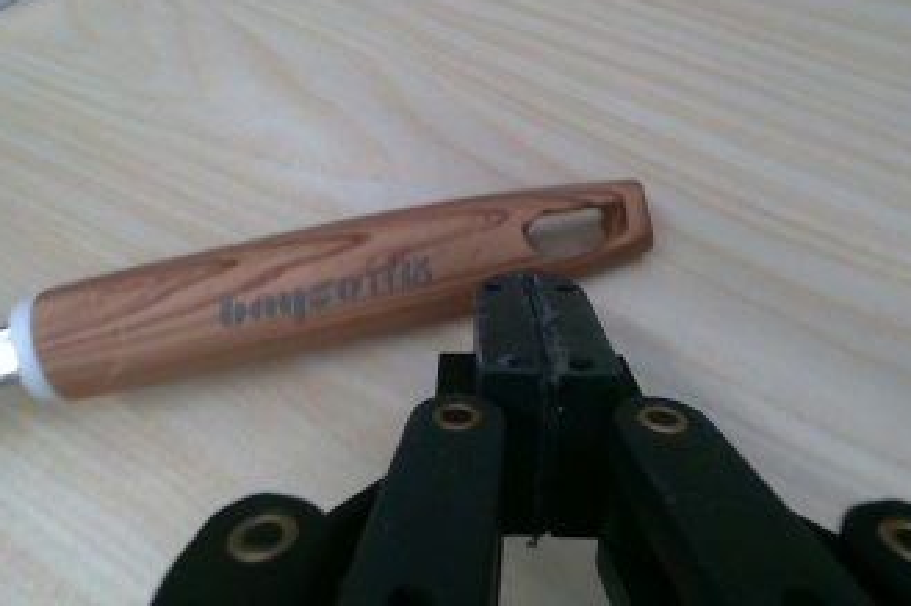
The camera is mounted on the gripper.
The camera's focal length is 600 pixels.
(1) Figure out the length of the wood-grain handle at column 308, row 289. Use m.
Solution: 0.124 metres
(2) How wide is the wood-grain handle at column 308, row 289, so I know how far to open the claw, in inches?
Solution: 0.9 inches
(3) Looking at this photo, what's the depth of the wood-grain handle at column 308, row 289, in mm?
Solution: 112 millimetres
